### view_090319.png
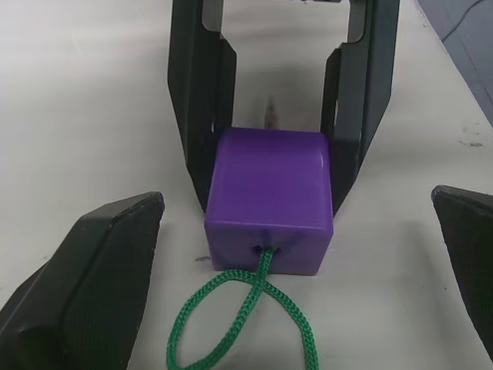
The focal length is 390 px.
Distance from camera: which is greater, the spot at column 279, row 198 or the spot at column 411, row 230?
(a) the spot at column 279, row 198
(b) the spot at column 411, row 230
(b) the spot at column 411, row 230
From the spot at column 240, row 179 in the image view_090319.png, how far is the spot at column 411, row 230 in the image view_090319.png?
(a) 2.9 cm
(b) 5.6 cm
(b) 5.6 cm
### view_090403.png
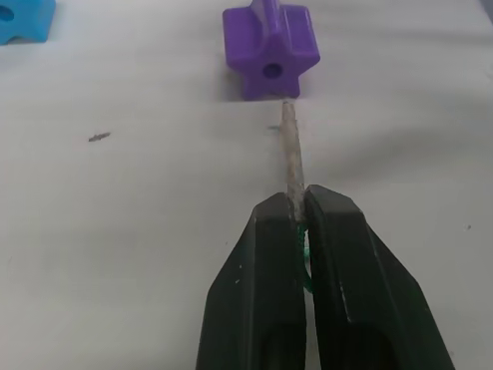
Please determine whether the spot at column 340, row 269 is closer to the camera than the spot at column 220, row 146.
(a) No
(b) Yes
(b) Yes
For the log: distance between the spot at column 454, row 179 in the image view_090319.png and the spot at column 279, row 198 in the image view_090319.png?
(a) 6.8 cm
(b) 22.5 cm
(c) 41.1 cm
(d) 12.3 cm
(a) 6.8 cm
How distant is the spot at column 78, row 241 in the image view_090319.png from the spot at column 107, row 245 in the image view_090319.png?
0.5 cm
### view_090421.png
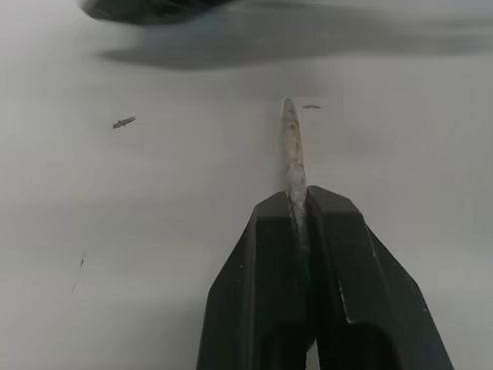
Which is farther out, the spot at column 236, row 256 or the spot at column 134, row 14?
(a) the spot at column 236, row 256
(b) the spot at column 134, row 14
(b) the spot at column 134, row 14
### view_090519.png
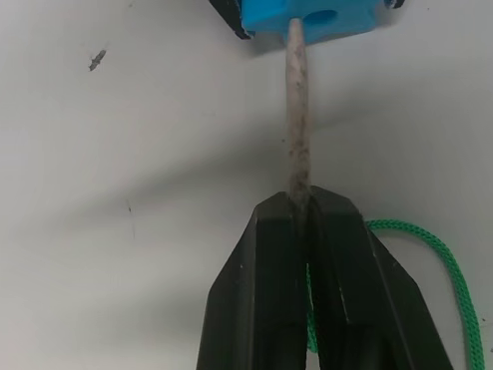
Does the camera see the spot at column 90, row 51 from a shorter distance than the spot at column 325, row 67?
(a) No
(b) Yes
(a) No
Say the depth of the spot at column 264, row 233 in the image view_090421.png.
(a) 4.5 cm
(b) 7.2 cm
(b) 7.2 cm
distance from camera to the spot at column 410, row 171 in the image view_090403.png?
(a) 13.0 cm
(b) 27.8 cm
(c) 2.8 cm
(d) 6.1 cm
(a) 13.0 cm
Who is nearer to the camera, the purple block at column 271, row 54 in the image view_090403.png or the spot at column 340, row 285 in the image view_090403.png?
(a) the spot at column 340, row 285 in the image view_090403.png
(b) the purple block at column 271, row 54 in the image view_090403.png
(a) the spot at column 340, row 285 in the image view_090403.png
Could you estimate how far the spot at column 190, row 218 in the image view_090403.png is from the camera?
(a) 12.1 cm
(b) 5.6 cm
(a) 12.1 cm
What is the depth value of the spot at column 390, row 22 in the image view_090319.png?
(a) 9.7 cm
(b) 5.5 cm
(a) 9.7 cm
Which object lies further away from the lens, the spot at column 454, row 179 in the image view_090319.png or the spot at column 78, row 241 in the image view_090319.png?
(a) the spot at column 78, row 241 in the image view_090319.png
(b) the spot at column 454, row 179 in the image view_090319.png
(b) the spot at column 454, row 179 in the image view_090319.png
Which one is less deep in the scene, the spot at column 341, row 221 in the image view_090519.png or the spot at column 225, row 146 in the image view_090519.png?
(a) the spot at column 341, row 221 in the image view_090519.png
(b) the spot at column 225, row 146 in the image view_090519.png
(a) the spot at column 341, row 221 in the image view_090519.png
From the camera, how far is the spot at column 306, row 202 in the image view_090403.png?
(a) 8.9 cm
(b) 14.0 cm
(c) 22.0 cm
(a) 8.9 cm
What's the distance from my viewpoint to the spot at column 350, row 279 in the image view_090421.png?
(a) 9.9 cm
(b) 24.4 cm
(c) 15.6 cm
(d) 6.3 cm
(d) 6.3 cm
